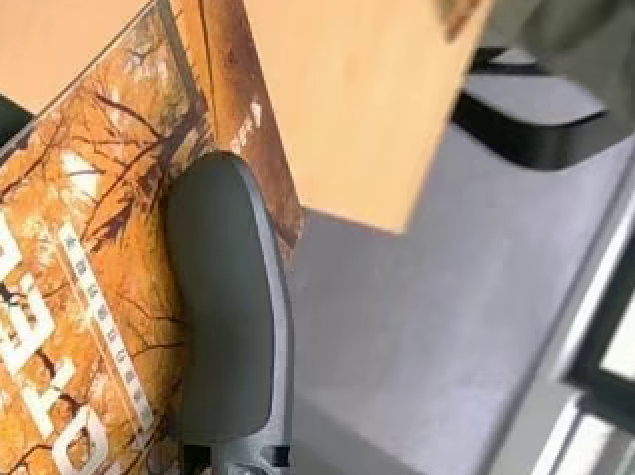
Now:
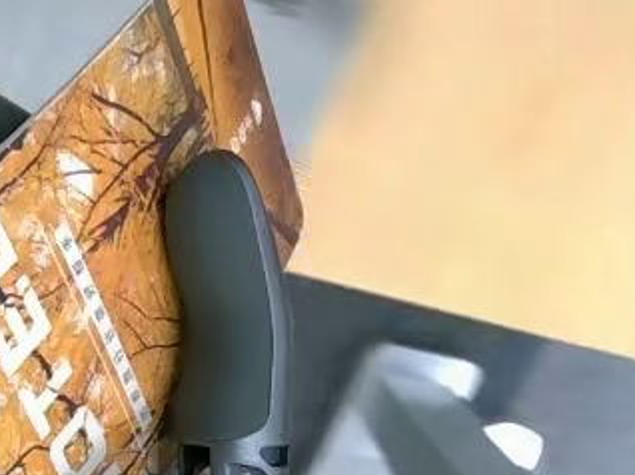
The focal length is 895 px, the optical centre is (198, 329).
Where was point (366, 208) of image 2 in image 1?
[79, 66]
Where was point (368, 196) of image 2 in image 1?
[79, 56]
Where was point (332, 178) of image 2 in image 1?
[47, 39]
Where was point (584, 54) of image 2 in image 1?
out of view
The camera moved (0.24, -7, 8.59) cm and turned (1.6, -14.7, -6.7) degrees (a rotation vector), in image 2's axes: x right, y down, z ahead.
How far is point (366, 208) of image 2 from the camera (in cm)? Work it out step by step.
Same point in image 1: (79, 66)
Lens distortion: small
With the camera's turn undone = (79, 66) rotated by (-1.6, 14.7, 6.7) degrees = (339, 94)
Parallax in y = 94 − 208 = -114 px
Pixels from centre = 94 − 329 = -235 px
Depth = (focal length × move down − pixels from centre × move ahead) ÷ parallax = (895 × (-7) − (-235) × 8.59) ÷ (-114) = (-6265 − (-2018.65)) ÷ (-114) = -4246.35 ÷ (-114) = 37.2 cm
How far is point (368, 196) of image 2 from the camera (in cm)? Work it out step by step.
Same point in image 1: (79, 56)
Lens distortion: small
With the camera's turn undone = (79, 56) rotated by (-1.6, 14.7, 6.7) degrees = (341, 84)
Parallax in y = 84 − 196 = -112 px
Pixels from centre = 84 − 329 = -245 px
Depth = (focal length × move down − pixels from centre × move ahead) ÷ parallax = (895 × (-7) − (-245) × 8.59) ÷ (-112) = (-6265 − (-2104.55)) ÷ (-112) = -4160.45 ÷ (-112) = 37.1 cm
